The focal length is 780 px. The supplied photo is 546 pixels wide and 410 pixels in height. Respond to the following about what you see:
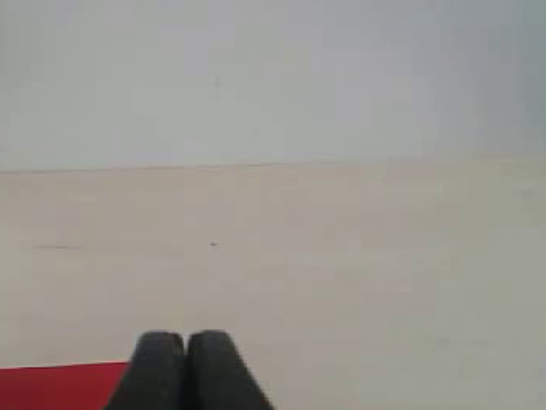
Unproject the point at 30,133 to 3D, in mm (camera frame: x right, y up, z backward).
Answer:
(-212, 62, -664)

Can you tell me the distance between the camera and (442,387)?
0.46m

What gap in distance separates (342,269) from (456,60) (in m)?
0.24

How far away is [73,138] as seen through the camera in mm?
673

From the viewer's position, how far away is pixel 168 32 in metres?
0.64

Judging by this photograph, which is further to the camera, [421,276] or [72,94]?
[72,94]

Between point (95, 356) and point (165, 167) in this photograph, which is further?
point (165, 167)

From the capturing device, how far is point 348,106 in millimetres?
701

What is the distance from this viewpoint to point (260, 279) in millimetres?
545

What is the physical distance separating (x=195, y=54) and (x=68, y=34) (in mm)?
107

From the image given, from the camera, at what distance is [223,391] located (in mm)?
97

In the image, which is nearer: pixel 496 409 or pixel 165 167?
pixel 496 409

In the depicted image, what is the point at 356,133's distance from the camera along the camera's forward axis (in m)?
0.72

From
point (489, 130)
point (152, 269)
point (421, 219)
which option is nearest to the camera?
point (152, 269)

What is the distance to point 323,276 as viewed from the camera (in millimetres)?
555

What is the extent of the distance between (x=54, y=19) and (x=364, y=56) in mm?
264

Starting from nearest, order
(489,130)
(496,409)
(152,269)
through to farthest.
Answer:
1. (496,409)
2. (152,269)
3. (489,130)

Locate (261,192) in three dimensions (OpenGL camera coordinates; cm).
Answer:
(-1.0, 1.1, -66.8)

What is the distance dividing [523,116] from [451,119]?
0.211 ft

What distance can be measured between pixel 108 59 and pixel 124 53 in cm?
1.5

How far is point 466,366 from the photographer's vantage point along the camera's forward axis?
1.577 feet

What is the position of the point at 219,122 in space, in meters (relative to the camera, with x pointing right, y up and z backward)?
(-0.047, 0.073, -0.688)

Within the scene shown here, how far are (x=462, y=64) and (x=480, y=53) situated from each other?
0.02 meters
